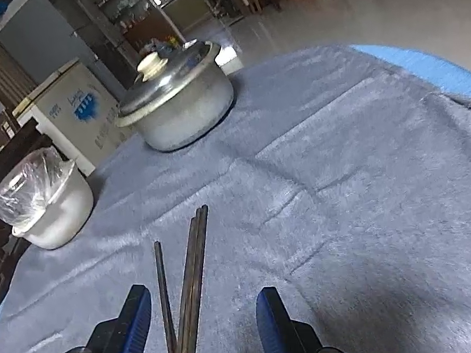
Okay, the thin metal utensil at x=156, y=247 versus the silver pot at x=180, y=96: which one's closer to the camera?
the thin metal utensil
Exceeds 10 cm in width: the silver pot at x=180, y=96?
yes
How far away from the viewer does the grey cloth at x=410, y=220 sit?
20.6 cm
